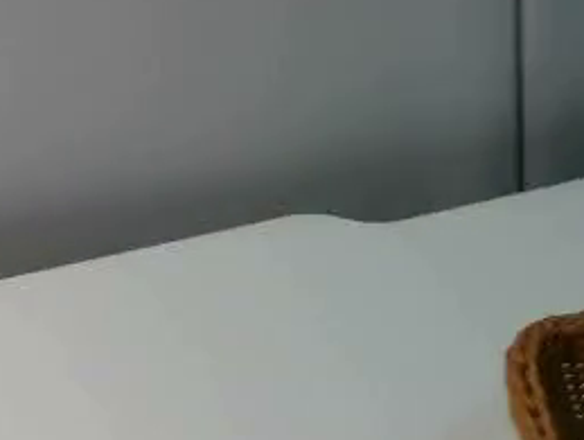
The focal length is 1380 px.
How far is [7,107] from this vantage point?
32.42 inches

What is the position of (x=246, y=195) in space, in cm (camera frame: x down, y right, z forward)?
(-1.6, -2.8, 88.4)

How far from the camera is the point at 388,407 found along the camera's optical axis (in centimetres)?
68.1

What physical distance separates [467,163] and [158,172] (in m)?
0.20

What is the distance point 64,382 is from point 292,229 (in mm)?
169

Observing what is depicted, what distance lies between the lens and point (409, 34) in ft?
2.78

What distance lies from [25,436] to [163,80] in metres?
0.24

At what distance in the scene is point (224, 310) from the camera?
0.77 m

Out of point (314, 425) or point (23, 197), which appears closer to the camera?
point (314, 425)

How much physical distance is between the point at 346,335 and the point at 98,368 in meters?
0.13

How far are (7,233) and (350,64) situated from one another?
234mm

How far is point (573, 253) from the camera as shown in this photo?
2.515 feet

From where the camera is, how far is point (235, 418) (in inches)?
27.15

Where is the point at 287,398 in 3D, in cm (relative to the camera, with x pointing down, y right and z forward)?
(9.0, -0.3, 69.7)

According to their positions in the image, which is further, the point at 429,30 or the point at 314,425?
the point at 429,30

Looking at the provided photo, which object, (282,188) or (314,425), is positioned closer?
(314,425)

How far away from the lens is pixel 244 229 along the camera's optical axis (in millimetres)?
827

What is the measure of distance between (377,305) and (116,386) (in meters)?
0.15

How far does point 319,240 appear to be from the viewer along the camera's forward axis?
31.88 inches

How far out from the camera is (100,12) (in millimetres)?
803

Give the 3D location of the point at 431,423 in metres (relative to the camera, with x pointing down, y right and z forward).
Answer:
(0.099, 0.068, 0.667)
